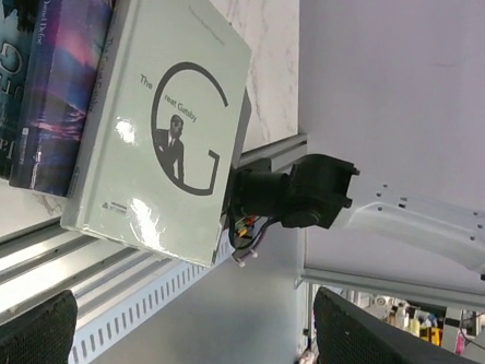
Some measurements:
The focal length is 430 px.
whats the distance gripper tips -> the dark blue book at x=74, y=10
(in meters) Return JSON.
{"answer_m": 0.209}
